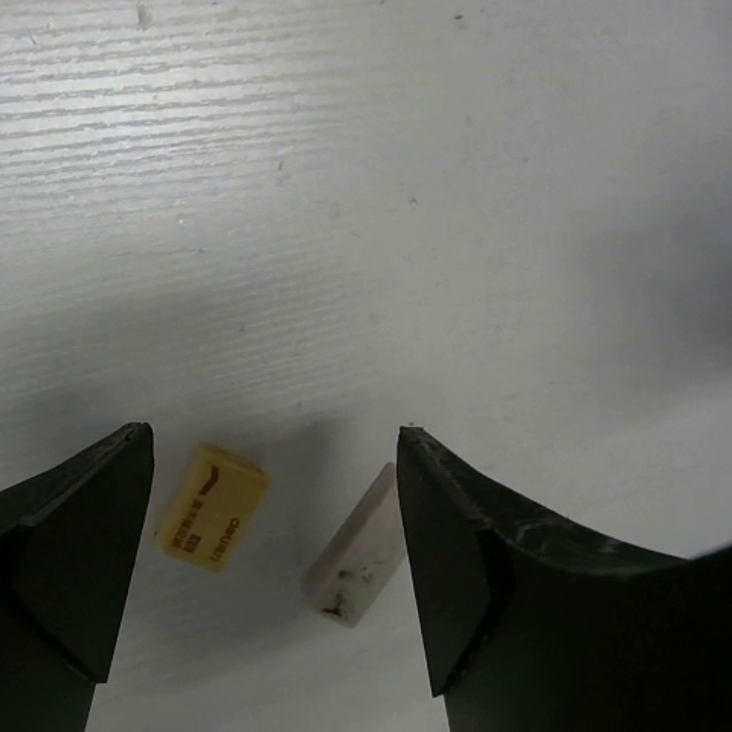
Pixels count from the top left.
the eraser at (202, 529) horizontal side vs hand: left
